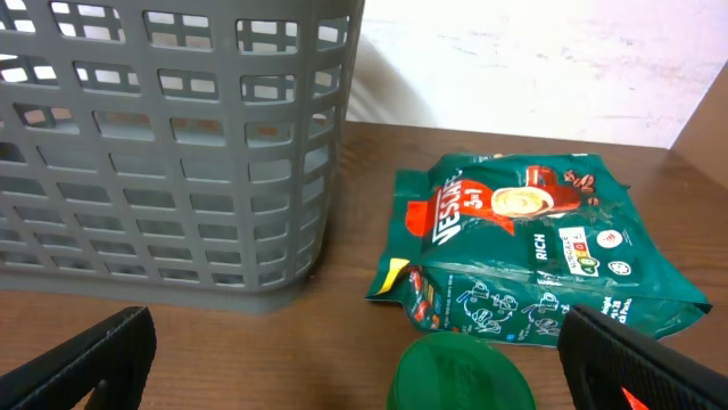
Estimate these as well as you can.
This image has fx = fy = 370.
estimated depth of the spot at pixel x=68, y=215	21.8 centimetres
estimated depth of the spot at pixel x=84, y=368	7.0 centimetres
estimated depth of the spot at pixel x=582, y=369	8.6 centimetres
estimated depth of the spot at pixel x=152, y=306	28.8 centimetres
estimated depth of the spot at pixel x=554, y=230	27.4 centimetres
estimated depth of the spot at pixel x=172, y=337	26.9 centimetres
